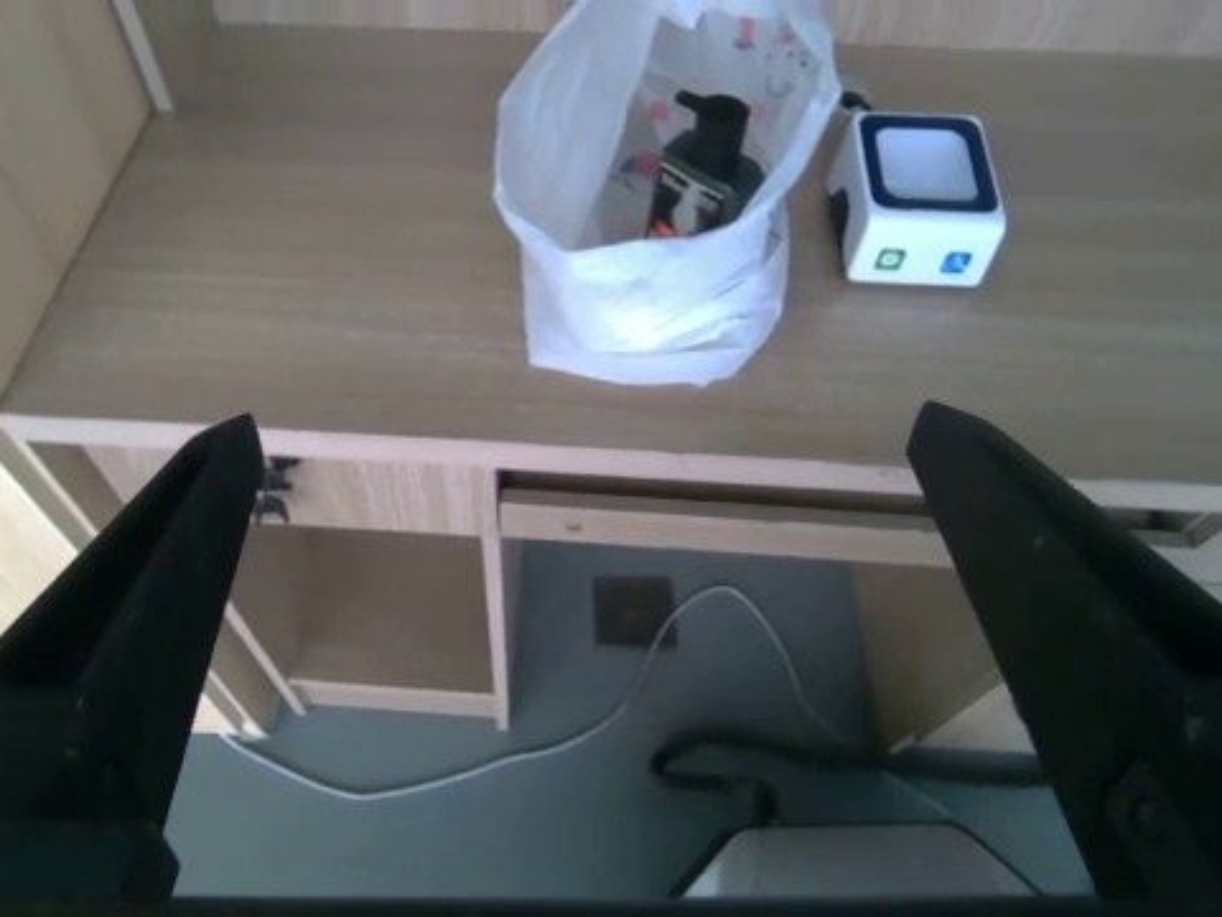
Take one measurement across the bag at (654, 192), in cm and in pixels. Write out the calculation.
Real size ≈ 16.6 cm
Edges: (495, 192), (785, 192)
Size in the image = 785 − 495 = 290 px
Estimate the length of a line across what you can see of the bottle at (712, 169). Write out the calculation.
Real size ≈ 5.8 cm
Edges: (663, 161), (761, 178)
Size in the image = √((761 − 663)² + (178 − 161)²) = 99 px
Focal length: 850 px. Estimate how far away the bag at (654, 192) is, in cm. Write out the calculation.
Distance = focal length × real size / size in the image = 850 × 16.6 / 290 = 48.7 cm
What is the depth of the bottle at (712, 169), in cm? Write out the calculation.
Distance = focal length × real size / size in the image = 850 × 5.8 / 99 = 49.8 cm
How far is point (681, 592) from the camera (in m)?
1.194
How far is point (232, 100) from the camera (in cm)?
70.8
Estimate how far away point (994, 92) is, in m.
0.710
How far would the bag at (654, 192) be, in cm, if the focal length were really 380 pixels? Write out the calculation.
Distance = focal length × real size / size in the image = 380 × 16.6 / 290 = 21.8 cm
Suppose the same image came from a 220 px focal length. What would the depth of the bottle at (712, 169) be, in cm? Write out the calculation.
Distance = focal length × real size / size in the image = 220 × 5.8 / 99 = 12.9 cm
